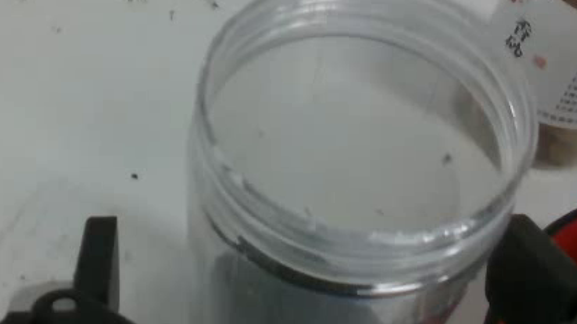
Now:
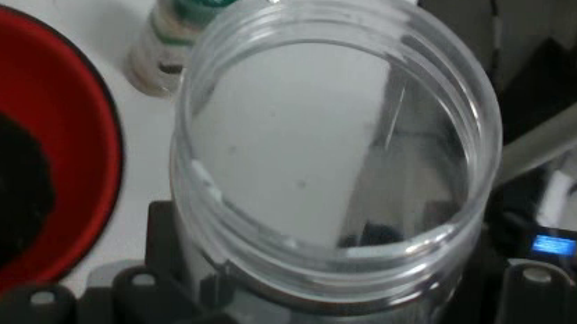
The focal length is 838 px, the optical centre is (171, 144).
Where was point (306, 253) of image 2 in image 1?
moved
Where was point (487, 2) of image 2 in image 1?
out of view
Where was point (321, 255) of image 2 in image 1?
moved
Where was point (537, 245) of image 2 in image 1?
out of view
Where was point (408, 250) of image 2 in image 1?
moved
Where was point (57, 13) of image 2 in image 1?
out of view
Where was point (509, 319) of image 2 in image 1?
on the gripper
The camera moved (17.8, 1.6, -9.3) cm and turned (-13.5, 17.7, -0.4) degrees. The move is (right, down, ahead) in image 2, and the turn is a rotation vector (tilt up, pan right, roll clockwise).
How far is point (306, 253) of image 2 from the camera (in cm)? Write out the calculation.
Match in image 1: it moved, so can't triangulate
Estimated depth ~ 14.4 cm
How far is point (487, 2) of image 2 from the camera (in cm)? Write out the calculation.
Match in image 1: out of view, so can't triangulate
Estimated depth ~ 127.1 cm
